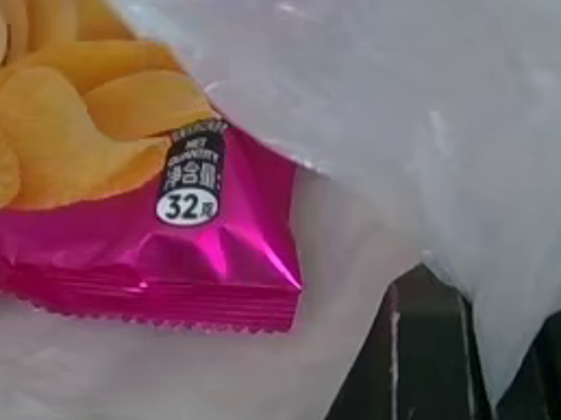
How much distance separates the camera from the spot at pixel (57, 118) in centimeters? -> 13.4
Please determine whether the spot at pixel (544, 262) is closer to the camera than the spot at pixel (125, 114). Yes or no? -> Yes.
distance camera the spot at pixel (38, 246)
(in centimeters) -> 12.7
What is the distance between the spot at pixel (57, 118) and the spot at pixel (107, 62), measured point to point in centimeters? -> 1.2
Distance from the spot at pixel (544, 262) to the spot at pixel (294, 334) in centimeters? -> 5.3
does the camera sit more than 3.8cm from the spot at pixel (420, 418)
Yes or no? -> Yes.
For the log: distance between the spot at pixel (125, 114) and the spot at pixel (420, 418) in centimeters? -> 8.1
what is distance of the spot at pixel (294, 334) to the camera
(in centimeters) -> 12.2
